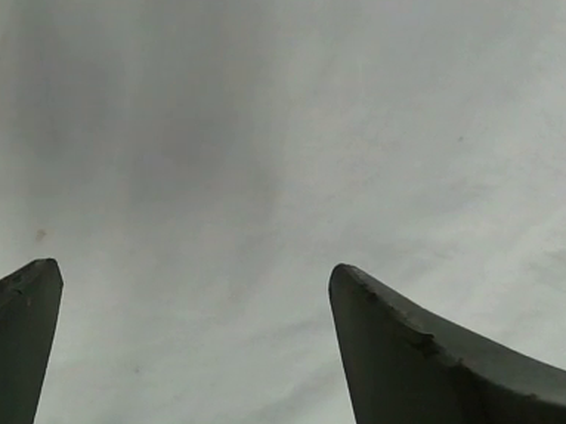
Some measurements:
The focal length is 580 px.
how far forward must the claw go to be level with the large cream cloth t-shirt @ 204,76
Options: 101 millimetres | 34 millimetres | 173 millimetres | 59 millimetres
59 millimetres
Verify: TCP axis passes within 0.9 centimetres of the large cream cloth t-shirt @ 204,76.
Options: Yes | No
No
